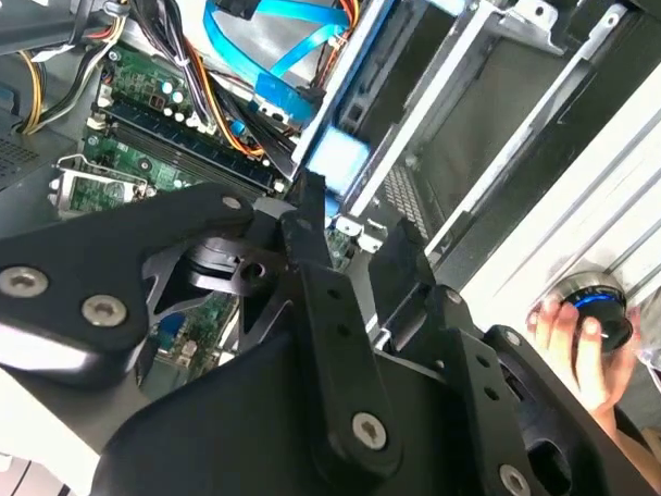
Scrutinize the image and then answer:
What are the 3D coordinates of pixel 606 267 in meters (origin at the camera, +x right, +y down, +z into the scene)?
(0.267, 0.018, 0.418)

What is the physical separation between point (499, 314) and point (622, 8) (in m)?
0.34

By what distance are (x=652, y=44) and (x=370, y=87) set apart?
106 millimetres

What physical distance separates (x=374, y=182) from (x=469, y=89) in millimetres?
159

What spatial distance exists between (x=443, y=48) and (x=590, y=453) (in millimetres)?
155

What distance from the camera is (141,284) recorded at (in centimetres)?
7.2

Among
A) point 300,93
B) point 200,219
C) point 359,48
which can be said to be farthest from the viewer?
point 359,48

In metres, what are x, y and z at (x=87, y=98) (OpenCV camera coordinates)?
(-0.190, -0.117, 0.331)

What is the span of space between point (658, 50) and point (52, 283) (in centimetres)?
20.4

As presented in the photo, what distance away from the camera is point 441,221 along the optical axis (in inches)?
10.54

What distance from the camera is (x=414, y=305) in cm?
12.8

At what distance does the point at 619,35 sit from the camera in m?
0.16

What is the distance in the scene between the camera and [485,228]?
20.0 cm

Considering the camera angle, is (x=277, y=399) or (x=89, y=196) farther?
(x=89, y=196)

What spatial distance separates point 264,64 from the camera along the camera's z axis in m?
0.33

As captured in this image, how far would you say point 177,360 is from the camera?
429mm

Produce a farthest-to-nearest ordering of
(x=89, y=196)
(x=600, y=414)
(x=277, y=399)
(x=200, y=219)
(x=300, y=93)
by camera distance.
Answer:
(x=600, y=414)
(x=89, y=196)
(x=300, y=93)
(x=200, y=219)
(x=277, y=399)

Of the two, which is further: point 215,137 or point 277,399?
point 215,137

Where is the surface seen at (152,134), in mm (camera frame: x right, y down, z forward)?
(-128, -82, 307)

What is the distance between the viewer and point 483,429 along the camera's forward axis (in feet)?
0.24

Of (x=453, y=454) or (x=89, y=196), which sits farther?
(x=89, y=196)

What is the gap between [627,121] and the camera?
34.5cm

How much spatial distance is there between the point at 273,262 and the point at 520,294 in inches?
15.50
